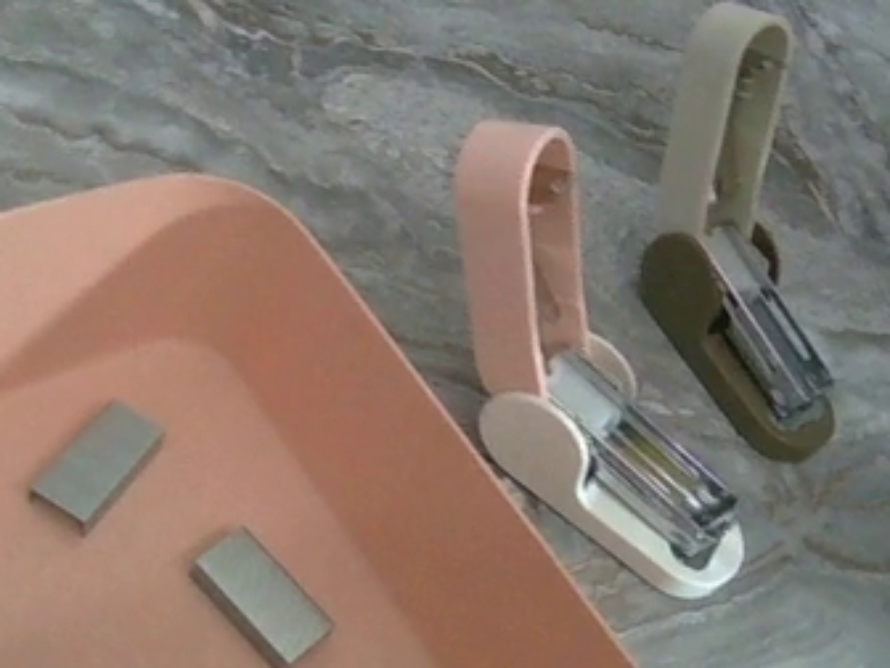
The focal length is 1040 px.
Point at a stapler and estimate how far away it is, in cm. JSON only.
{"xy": [711, 261], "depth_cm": 26.1}
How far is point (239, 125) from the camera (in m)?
0.267
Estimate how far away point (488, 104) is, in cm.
30.4
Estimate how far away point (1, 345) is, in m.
0.193
